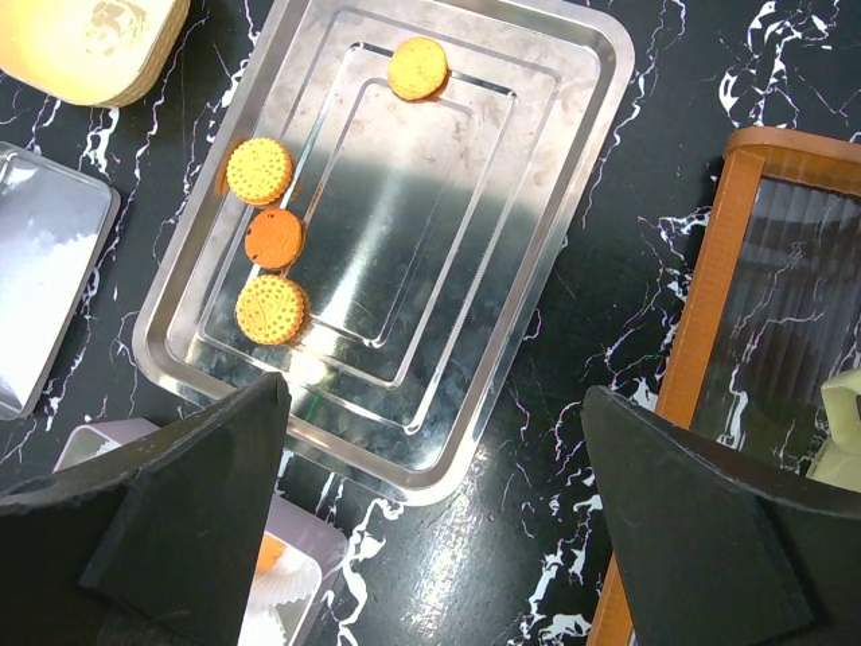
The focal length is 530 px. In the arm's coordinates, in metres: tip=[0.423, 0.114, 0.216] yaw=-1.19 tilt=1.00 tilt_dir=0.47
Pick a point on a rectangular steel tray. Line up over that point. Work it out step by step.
Rectangular steel tray: at (435, 205)
Where the gripper would land: (477, 394)
Gap right in the picture ≈ -0.027 m
Gap up in the picture ≈ 0.130 m
Picture right, in the arm's axes = (cos(yaw), sin(yaw)) = (cos(-1.19), sin(-1.19)) = (0.372, -0.928)
Picture up, in the arm's axes = (-sin(yaw), cos(yaw)) = (0.928, 0.372)
Move = gap right · picture right + gap up · picture up = -0.027 · (0.372, -0.928) + 0.130 · (0.928, 0.372) = (0.111, 0.073) m
Goal = tip + move = (0.423, 0.114) + (0.111, 0.073) = (0.534, 0.187) m
Length of the move = √(0.111² + 0.073²) = 0.133 m
Lined up to begin with (within 0.02 m)? 0.133 ≥ 0.02, so no
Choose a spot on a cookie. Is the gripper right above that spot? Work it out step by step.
Cookie: at (420, 66)
Where the gripper would land: (477, 394)
Gap right in the picture ≈ -0.035 m
Gap up in the picture ≈ 0.226 m
Picture right, in the arm's axes = (cos(yaw), sin(yaw)) = (cos(-1.19), sin(-1.19)) = (0.372, -0.928)
Picture up, in the arm's axes = (-sin(yaw), cos(yaw)) = (0.928, 0.372)
Move = gap right · picture right + gap up · picture up = -0.035 · (0.372, -0.928) + 0.226 · (0.928, 0.372) = (0.197, 0.117) m
Goal = tip + move = (0.423, 0.114) + (0.197, 0.117) = (0.620, 0.231) m
Length of the move = √(0.197² + 0.117²) = 0.229 m
Lined up (within 0.02 m)? 0.229 ≥ 0.02, so no
